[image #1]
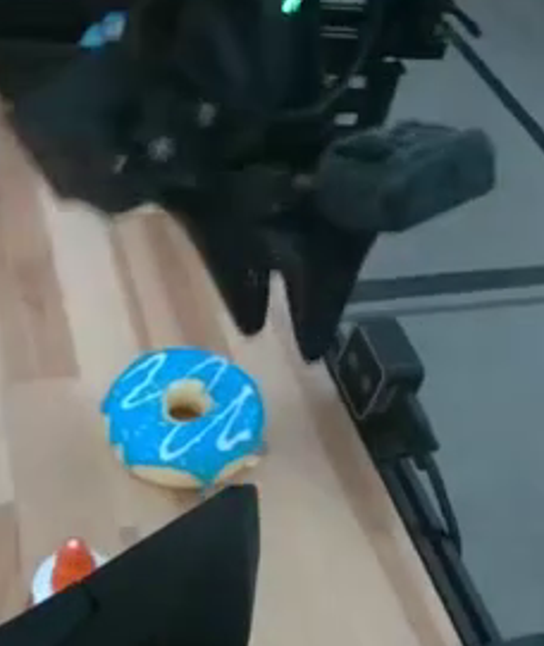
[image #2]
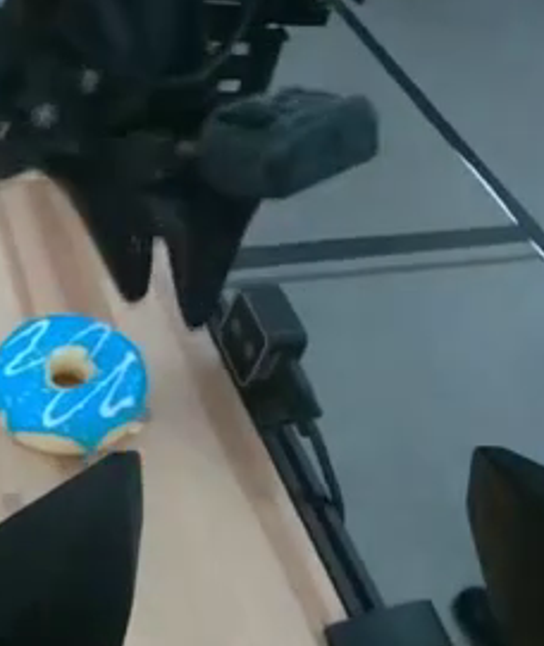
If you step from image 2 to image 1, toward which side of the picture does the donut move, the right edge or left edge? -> right edge
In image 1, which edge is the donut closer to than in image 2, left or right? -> right
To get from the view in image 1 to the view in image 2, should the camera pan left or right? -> right
